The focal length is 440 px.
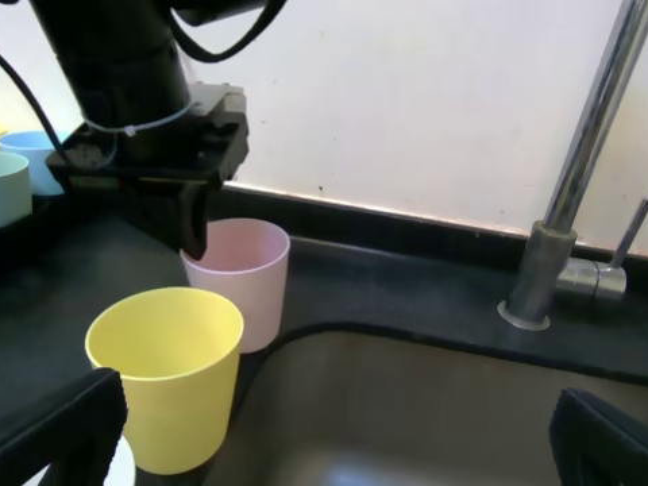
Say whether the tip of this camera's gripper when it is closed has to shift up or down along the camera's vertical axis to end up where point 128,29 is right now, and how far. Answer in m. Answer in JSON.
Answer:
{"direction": "up", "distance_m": 0.128}

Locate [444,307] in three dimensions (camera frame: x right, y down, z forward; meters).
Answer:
(0.114, 0.060, 0.412)

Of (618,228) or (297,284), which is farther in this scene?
(618,228)

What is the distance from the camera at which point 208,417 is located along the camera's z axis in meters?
0.233

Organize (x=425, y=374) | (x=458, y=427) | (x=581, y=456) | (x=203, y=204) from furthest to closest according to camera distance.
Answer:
(x=425, y=374) > (x=458, y=427) > (x=203, y=204) > (x=581, y=456)

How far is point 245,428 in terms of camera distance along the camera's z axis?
0.958 ft

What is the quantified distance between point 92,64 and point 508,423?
34.9 cm

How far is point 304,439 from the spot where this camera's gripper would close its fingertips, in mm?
222

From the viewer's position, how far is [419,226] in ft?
1.566

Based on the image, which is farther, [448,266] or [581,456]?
[448,266]

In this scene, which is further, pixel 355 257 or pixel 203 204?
pixel 355 257

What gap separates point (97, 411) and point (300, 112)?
41.9 cm

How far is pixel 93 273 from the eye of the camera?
0.416 meters

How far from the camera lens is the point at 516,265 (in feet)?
1.554

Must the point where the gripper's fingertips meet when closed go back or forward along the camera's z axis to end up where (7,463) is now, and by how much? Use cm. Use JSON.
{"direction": "back", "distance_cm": 3.2}

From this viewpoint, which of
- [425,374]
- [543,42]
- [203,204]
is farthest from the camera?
[543,42]

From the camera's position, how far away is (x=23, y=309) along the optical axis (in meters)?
0.361

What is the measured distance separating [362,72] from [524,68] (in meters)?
0.155

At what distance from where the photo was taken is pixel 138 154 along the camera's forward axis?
23.3 cm

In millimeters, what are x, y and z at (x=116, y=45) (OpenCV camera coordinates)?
(-90, -86, 195)

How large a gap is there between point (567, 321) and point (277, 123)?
0.352 meters

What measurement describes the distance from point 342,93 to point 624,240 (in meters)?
0.297

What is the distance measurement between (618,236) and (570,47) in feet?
0.675

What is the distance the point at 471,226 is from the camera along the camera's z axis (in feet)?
1.560

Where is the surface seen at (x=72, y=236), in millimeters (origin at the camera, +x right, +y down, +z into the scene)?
(-262, -6, 468)

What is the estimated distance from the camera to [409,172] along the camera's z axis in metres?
0.474

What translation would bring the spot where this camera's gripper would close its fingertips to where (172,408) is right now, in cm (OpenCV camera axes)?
(-7.8, 4.5, 12.0)
